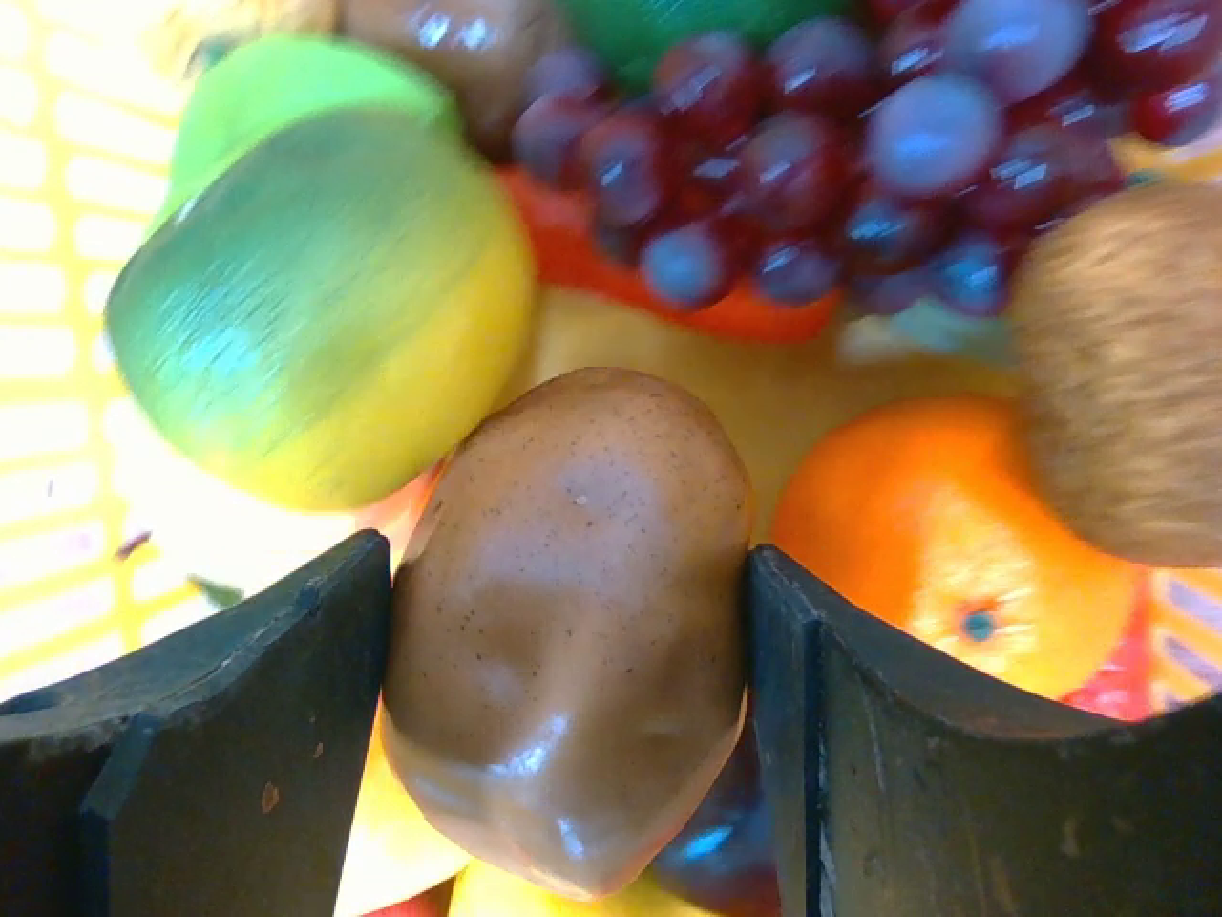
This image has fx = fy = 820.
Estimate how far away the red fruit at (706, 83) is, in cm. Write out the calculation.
Actual size ≈ 2.1 cm
Opposite edges: (678, 45), (744, 132)
Size in pixels = √((744 − 678)² + (132 − 45)²) = 109 px
Depth = focal length × actual size / size in pixels = 820 × 2.1 / 109 = 15.8 cm
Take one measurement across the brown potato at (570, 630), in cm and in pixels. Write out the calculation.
Actual size ≈ 5.7 cm
Opposite edges: (395, 611), (742, 650)
Size in pixels = √((742 − 395)² + (650 − 611)²) = 349 px
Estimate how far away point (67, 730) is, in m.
0.06
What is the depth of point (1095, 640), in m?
0.16
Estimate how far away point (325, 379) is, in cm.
13.3
